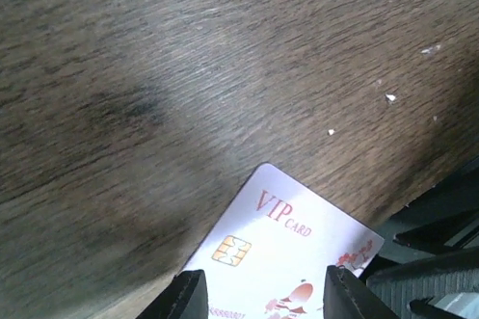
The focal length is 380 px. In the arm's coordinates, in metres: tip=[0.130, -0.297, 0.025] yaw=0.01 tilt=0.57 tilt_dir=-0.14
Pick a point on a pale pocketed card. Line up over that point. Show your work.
Pale pocketed card: pixel (265, 256)
Where the gripper would land: (229, 244)
Error right in the picture ≈ 0.013 m
Error up in the picture ≈ -0.012 m
Picture right, in the arm's axes = (cos(yaw), sin(yaw)) = (cos(0.01), sin(0.01)) = (1.000, 0.010)
Picture up, in the arm's axes = (-sin(yaw), cos(yaw)) = (-0.010, 1.000)
Move = error right × picture right + error up × picture up = 0.013 × (1.000, 0.010) + (-0.012) × (-0.010, 1.000) = (0.013, -0.012) m
Goal = tip + move = (0.130, -0.297) + (0.013, -0.012) = (0.143, -0.309) m
Length of the move = √(0.013² + (-0.012)²) = 0.018 m
Lined up before moving (within 0.02 m)? 0.018 < 0.02, so yes
